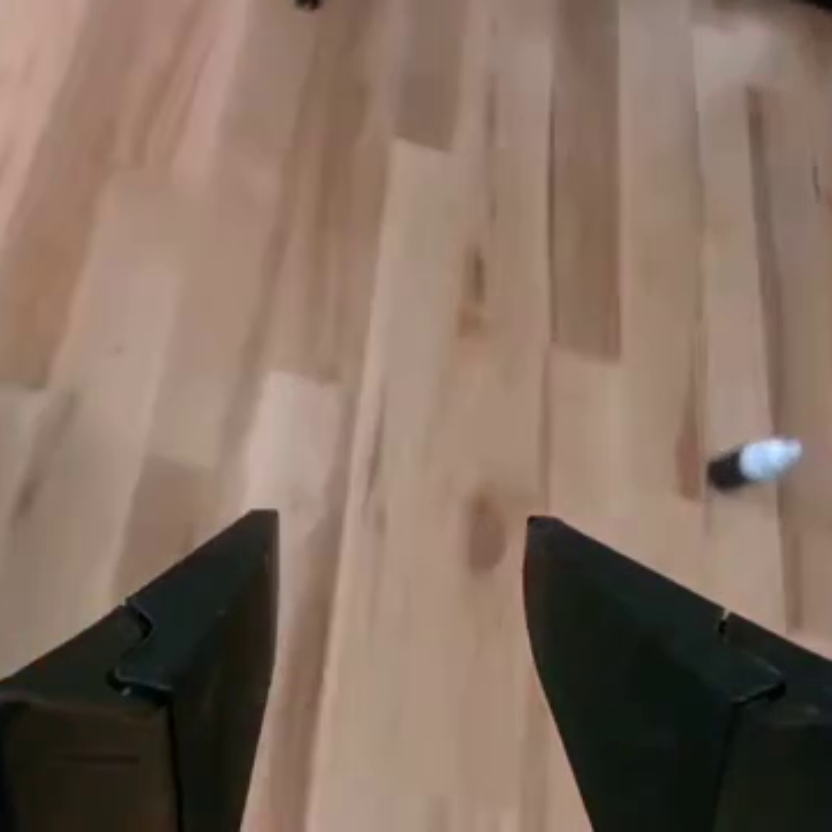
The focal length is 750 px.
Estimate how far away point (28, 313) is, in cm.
31.8
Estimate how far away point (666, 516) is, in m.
0.36
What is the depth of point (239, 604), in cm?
8.1
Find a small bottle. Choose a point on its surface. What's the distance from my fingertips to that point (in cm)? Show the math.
Where the fingertips would meet: pixel (417, 553), depth ~ 11.0 cm
Small bottle: pixel (754, 463), depth ~ 34.2 cm
Ahead = object depth - fingertip depth = 34.2 - 11.0 = 23.2 cm
Right of the fingertips ~ 17.7 cm
Down from the fingertips ~ 0.0 cm
Straight-line distance = sqrt(ahead**2 + right**2 + down**2) = sqrt(23.2**2 + 17.7**2 + 0.0**2) = 29.2 cm
